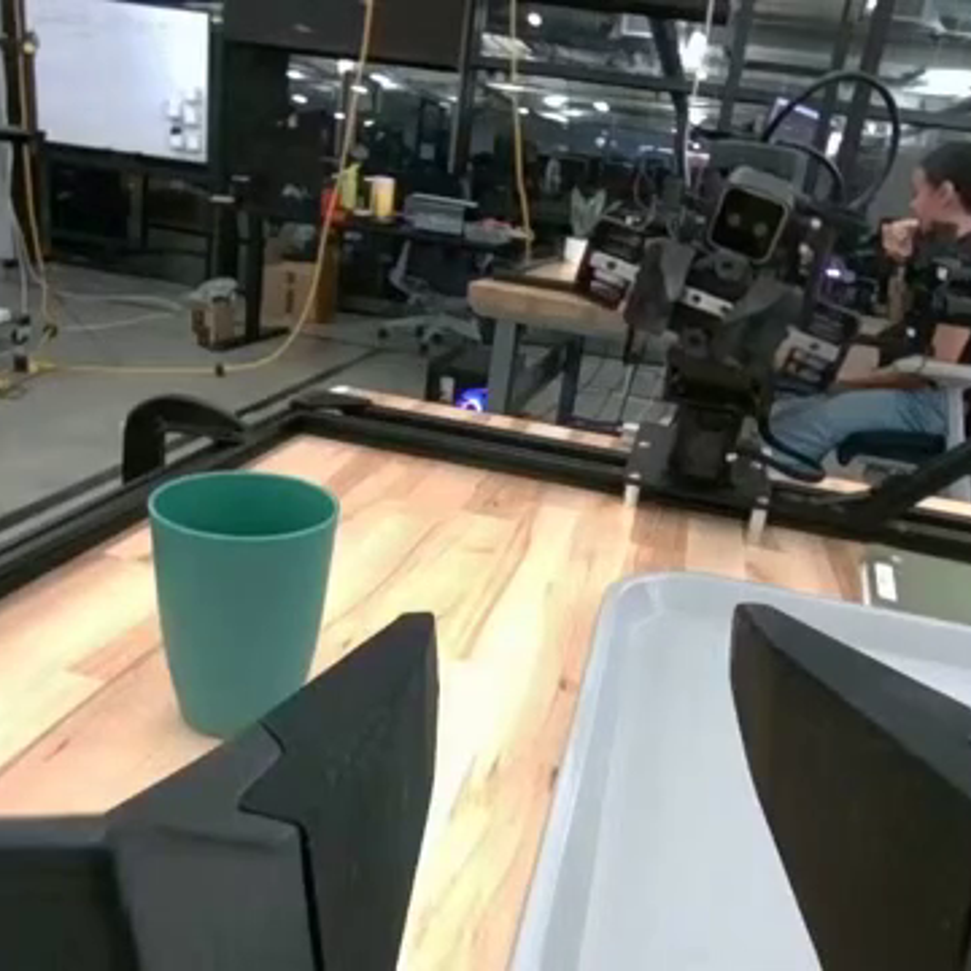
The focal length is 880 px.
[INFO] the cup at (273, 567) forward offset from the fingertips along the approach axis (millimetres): 224
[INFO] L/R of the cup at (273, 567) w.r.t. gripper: left
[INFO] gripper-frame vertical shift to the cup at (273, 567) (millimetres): 93 down
